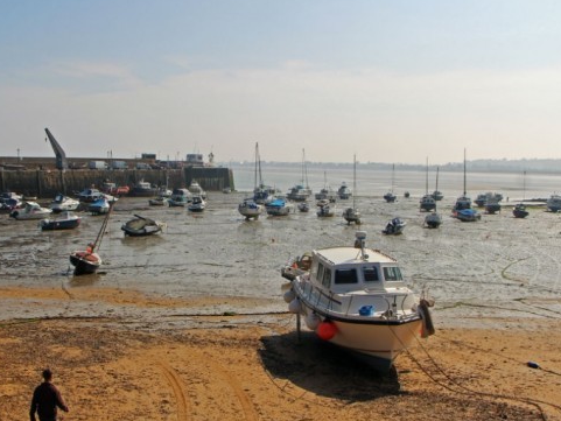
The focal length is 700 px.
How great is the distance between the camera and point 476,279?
117 feet

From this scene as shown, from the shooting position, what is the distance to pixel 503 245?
53095mm

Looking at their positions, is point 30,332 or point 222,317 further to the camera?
point 222,317

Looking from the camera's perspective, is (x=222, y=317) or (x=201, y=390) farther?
(x=222, y=317)

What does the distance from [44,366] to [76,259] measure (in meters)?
18.9

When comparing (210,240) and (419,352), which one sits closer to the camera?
(419,352)

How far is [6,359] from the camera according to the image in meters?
15.4

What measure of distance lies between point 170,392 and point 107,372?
195 centimetres

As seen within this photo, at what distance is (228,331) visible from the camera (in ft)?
65.6

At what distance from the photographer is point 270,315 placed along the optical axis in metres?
23.5

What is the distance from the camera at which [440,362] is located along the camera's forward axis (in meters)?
17.2

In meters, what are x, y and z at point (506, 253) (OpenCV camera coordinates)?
(14.98, 2.90, 47.69)

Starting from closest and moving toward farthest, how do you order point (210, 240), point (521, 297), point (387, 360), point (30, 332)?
1. point (387, 360)
2. point (30, 332)
3. point (521, 297)
4. point (210, 240)

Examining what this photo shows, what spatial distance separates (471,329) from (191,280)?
48.0ft

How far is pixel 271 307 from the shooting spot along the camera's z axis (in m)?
25.5

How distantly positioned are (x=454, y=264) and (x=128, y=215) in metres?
42.8

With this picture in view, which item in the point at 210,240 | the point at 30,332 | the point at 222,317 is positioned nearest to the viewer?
the point at 30,332

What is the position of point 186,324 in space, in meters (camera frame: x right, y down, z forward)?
(-2.87, 3.47, 21.08)

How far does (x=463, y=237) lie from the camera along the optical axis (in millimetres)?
59255

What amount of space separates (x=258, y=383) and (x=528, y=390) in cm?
563

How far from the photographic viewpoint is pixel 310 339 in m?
19.4

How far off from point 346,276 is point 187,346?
14.3 feet

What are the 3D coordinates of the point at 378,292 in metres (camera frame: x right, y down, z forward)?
(2.35, 1.98, 17.09)
